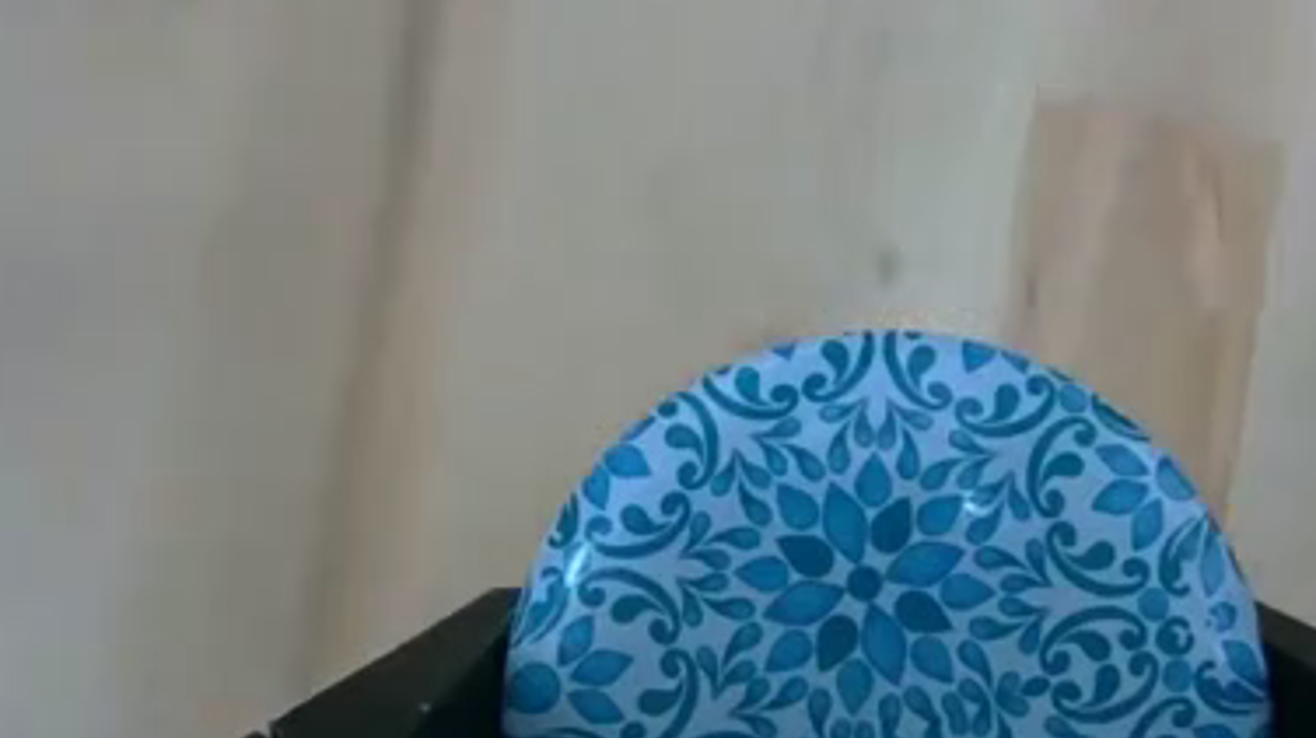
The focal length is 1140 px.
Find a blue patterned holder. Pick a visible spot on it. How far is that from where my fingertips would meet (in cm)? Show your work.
Where the fingertips would meet: pixel (874, 643), depth ≈ 11.0 cm
Blue patterned holder: pixel (887, 708), depth ≈ 9.0 cm
Ahead = object depth - fingertip depth = 9.0 - 11.0 = -2.0 cm
Right of the fingertips ≈ -0.1 cm
Down from the fingertips ≈ 0.2 cm
Total distance = √(ahead² + right² + down²) = √((-2.0)² + (-0.1)² + 0.2²) = 2.0 cm
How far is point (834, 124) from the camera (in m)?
0.197
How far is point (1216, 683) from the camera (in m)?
0.089
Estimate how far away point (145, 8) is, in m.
0.190
